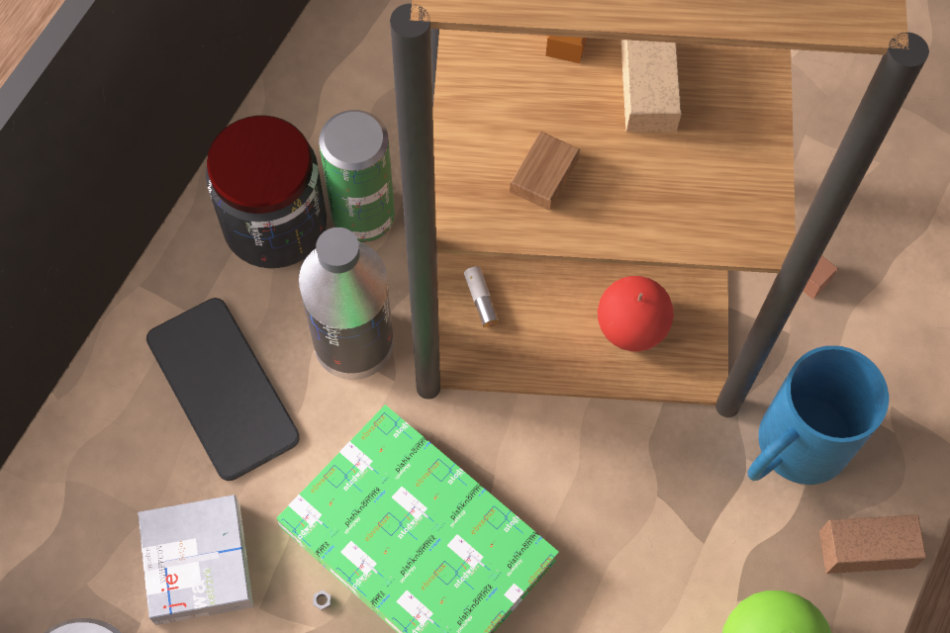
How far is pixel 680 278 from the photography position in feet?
4.05

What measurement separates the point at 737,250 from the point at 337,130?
342 millimetres

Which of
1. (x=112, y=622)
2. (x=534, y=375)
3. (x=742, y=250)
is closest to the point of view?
(x=742, y=250)

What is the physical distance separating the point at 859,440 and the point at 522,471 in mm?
262

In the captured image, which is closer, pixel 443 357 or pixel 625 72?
pixel 625 72

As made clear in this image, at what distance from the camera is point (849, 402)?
1.16m

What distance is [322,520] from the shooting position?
3.697ft

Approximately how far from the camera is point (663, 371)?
1201 mm

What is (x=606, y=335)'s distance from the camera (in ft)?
3.89

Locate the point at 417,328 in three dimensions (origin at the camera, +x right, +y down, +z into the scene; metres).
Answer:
(-0.041, 0.009, 1.063)

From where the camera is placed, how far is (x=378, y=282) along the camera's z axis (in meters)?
1.09

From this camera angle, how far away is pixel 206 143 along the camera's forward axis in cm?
145.2

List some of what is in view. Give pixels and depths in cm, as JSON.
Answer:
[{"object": "book", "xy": [416, 534], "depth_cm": 112.3}]

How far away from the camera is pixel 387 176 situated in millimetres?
1171

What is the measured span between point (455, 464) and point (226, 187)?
27.6cm

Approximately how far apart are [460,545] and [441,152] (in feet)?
1.02

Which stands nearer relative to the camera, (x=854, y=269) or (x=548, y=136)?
(x=548, y=136)

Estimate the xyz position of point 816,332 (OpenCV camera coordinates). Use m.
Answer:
(0.281, 0.013, 1.223)
